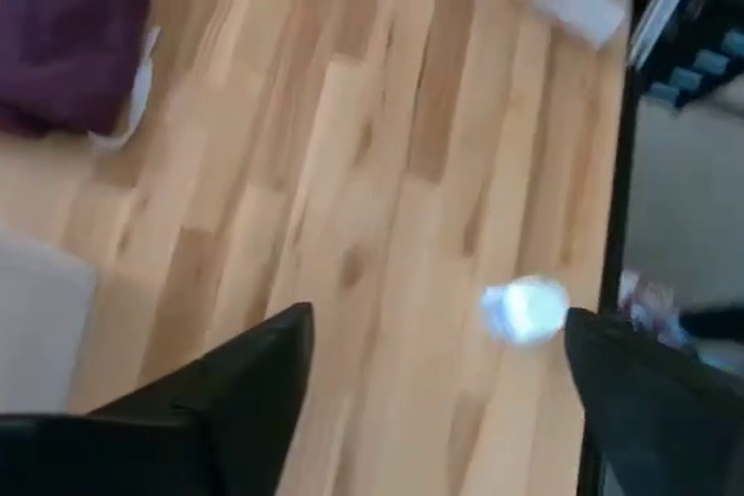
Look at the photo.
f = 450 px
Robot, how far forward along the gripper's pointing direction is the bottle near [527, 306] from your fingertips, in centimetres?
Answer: Approx. 22.6 cm
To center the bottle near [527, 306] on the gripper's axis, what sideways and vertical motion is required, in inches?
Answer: Right 3.4 in / down 4.3 in
